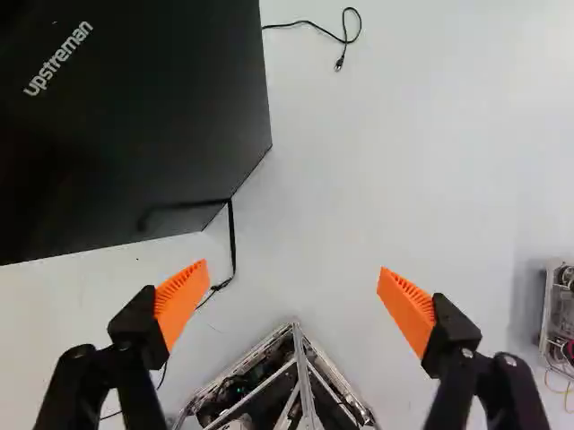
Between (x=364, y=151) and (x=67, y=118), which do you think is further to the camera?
(x=364, y=151)

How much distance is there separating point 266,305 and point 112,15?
918 mm

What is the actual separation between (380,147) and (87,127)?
0.984 m

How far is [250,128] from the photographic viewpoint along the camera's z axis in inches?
23.15

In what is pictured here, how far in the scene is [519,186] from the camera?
1.015 meters

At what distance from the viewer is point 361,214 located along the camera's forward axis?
3.137 ft

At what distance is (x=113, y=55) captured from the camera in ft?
0.627

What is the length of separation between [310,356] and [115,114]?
0.920m

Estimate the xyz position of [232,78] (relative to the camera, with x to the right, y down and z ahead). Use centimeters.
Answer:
(-10.6, -25.2, 37.0)

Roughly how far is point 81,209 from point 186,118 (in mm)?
192

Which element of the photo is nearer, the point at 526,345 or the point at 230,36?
the point at 230,36

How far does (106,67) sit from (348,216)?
0.870m

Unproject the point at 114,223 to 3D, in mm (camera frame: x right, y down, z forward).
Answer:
(-302, 0, 360)

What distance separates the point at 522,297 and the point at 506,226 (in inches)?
14.45

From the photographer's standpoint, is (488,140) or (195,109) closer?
(195,109)

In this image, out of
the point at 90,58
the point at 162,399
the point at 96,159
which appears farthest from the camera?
the point at 162,399

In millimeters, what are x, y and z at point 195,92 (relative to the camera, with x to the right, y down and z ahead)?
(-147, -194, 316)

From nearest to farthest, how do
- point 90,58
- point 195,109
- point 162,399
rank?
1. point 90,58
2. point 195,109
3. point 162,399

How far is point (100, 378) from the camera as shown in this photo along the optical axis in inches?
4.01

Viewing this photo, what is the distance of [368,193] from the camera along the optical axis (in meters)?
0.958

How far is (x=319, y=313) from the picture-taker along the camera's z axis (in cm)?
94.2

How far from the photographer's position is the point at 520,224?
101.9cm

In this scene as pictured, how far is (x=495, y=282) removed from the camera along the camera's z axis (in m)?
1.012
